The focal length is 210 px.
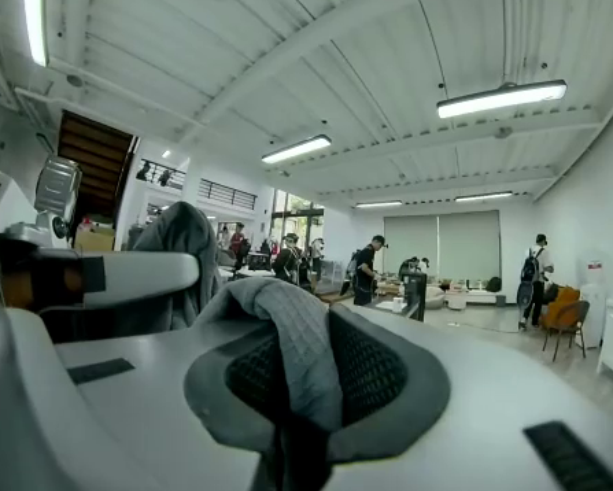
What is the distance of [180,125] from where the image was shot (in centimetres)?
263.8

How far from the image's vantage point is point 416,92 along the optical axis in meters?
1.537

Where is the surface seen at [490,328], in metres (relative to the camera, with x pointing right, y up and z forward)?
(3.146, -1.622, 2.886)

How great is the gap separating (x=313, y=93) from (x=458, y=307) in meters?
5.380

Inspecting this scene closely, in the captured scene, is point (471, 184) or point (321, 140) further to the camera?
point (471, 184)

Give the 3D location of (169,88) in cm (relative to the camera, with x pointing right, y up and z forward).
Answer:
(-168.3, 175.3, 179.0)

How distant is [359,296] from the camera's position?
324.4cm

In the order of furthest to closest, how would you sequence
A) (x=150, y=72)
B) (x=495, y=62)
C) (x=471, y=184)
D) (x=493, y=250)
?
(x=493, y=250), (x=471, y=184), (x=150, y=72), (x=495, y=62)

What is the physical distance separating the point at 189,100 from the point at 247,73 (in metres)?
1.094

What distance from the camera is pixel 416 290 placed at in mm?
2808

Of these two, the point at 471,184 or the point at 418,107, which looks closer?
the point at 418,107

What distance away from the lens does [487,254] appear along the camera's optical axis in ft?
13.247

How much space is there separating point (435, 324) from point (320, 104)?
162.73 inches

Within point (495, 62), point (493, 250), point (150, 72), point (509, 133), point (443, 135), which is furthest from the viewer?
point (493, 250)

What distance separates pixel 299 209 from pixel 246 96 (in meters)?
3.072

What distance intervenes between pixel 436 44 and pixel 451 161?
2331 millimetres

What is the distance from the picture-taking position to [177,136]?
283.2 centimetres

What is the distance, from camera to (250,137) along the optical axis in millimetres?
2929

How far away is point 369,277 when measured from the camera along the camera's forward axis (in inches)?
127.88

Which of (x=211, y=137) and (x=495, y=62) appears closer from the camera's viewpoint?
(x=495, y=62)

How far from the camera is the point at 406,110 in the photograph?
72.46 inches

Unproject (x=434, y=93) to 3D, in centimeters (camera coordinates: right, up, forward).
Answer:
(127.3, 146.2, 149.5)

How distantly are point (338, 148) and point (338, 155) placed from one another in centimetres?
13.7
